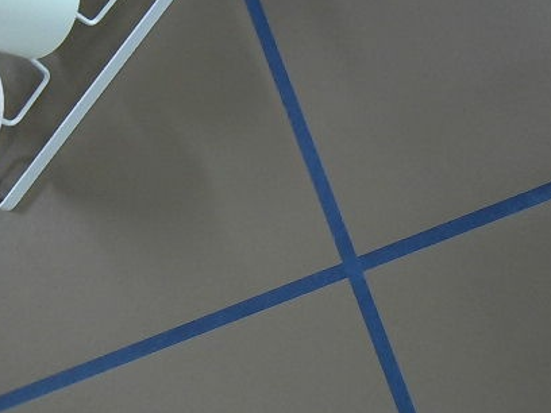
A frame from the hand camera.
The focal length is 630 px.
distance camera to the surface at (415, 386): 0.378 m
the surface at (31, 142) depth: 0.440 m
the surface at (469, 253) camera distance: 0.382 m
the surface at (249, 404) depth: 0.394 m
the surface at (331, 42) camera distance: 0.413 m
depth reading for the surface at (205, 232): 0.412 m
depth to the surface at (455, 70): 0.397 m
